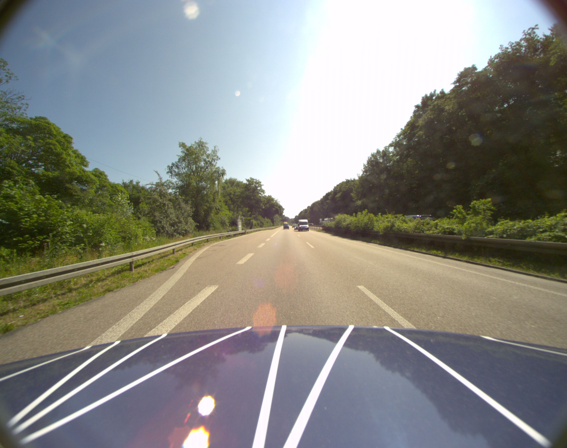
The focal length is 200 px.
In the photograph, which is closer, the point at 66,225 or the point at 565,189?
the point at 66,225

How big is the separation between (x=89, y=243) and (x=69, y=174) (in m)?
16.8

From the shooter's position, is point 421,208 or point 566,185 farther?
point 421,208

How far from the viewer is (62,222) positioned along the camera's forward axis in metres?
6.55

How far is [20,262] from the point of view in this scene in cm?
617

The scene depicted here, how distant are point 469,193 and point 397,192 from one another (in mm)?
23651

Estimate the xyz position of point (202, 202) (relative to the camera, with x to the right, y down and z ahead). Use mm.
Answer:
(-9657, -2753, 23508)

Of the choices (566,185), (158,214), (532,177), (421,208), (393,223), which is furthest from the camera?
(421,208)

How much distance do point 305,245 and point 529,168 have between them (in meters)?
24.4

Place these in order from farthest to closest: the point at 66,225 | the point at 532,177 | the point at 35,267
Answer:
the point at 532,177 → the point at 66,225 → the point at 35,267

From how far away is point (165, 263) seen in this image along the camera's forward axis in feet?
29.0

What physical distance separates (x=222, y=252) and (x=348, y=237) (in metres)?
13.3

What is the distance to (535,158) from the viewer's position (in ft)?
59.4

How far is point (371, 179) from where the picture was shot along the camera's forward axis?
154 ft

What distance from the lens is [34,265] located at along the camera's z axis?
5472mm

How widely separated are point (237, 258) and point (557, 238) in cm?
1102

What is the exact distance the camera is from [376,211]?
172ft

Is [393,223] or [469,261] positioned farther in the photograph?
[393,223]

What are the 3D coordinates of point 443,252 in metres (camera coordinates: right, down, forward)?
(7.13, 1.17, 8.93)

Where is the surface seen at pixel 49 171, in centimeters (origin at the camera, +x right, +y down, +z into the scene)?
(-2444, -564, 2066)

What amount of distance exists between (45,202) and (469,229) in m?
15.2

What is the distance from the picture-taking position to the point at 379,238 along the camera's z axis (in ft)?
51.3

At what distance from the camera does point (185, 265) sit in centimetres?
853
